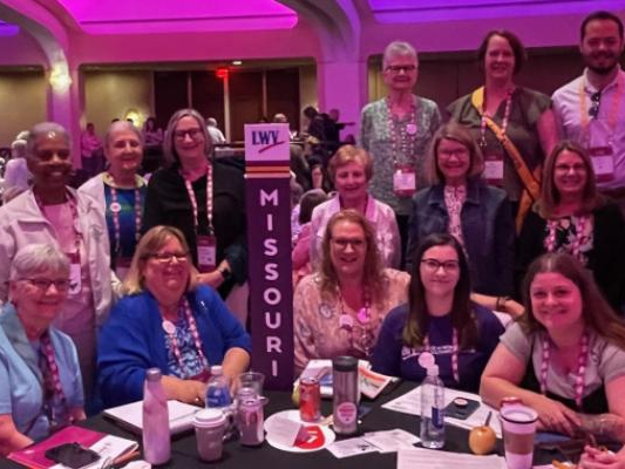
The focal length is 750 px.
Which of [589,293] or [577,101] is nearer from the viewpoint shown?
[589,293]

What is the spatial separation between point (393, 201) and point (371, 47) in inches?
375

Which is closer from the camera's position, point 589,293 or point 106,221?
point 589,293

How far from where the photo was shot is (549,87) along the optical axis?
13759 millimetres

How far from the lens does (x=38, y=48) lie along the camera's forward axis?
14.6 metres

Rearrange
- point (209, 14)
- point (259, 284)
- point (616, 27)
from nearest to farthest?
point (259, 284)
point (616, 27)
point (209, 14)

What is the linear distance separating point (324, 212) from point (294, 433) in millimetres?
1693

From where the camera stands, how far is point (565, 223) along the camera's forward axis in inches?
118

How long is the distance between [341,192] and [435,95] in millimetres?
11113

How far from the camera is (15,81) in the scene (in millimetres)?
16973

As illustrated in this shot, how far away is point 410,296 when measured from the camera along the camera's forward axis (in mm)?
2765

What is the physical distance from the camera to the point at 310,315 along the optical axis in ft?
9.98

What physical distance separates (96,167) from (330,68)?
492 cm

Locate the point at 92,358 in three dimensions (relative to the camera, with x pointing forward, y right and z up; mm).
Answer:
(3080, -877, -494)

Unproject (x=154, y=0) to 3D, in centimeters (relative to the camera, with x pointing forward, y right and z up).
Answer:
(1419, -291, 433)

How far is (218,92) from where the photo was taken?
56.6 ft

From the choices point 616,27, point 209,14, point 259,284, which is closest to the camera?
point 259,284

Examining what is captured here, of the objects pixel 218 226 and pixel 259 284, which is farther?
pixel 218 226

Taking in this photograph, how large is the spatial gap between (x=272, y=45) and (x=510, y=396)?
12290 millimetres

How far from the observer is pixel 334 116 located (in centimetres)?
1071

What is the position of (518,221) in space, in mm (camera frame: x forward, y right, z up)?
(3528, 980, 64)

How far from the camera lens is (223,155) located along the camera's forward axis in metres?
5.49

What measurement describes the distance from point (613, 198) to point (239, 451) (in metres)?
2.16
